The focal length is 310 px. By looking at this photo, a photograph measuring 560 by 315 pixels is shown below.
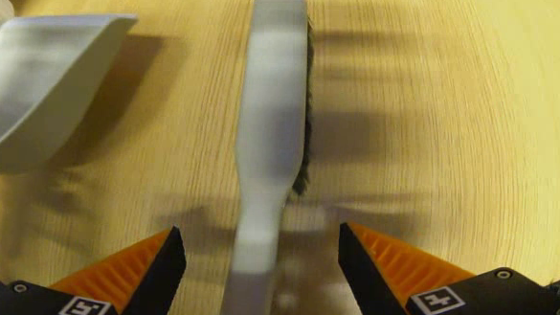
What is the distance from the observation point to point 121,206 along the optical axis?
20.4 cm

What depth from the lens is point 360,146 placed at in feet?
0.667

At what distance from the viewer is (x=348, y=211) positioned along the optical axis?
194 millimetres

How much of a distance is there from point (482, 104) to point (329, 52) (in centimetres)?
13.4

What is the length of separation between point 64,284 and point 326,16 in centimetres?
26.7

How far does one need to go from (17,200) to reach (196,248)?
0.187 meters

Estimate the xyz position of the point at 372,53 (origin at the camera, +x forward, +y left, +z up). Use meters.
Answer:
(0.218, -0.074, 0.088)

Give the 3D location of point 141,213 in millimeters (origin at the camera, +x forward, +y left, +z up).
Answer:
(201, 97, -49)

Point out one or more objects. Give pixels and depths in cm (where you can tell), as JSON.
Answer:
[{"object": "dustpan", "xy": [17, 89]}, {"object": "broom", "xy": [272, 123]}, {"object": "wooden desktop", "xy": [496, 83], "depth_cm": 20.4}]

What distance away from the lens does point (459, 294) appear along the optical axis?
0.079 metres

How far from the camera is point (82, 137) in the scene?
21.7 cm

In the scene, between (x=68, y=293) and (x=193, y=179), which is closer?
(x=68, y=293)

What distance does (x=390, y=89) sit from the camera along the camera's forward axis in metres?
0.210

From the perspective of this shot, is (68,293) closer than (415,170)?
Yes

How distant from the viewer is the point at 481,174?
190mm

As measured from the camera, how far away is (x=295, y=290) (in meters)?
0.184

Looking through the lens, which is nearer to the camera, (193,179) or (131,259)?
(131,259)

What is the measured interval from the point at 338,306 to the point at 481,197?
128 mm
